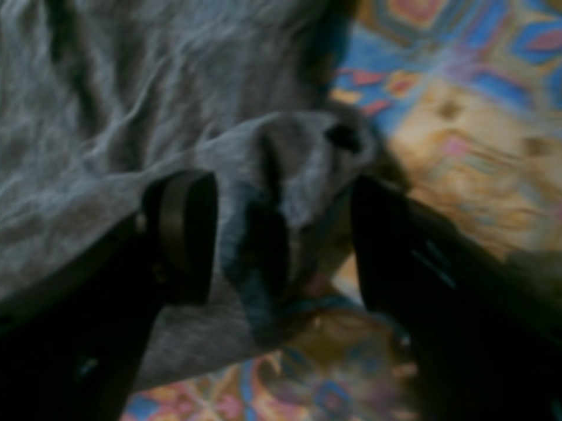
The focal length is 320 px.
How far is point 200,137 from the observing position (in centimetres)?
14.2

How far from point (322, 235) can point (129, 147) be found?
0.102 meters

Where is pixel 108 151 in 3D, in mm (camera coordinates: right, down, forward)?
(-84, -29, 156)

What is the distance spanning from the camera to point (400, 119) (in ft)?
0.452

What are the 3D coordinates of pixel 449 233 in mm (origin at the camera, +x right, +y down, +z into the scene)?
(41, 5, 78)

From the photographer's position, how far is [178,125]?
0.477 feet

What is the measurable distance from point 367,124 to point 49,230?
16.1 cm

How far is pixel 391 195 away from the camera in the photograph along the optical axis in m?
0.089

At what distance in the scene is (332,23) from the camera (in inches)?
5.85

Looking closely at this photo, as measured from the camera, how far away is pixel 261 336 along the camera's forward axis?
0.136m

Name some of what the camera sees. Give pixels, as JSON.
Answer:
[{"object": "t-shirt", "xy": [290, 169]}]

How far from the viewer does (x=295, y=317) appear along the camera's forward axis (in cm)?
14.0

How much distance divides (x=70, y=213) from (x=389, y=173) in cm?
15.1

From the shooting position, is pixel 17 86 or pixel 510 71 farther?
pixel 17 86

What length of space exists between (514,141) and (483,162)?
0.013 meters

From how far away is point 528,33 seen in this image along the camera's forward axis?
124mm
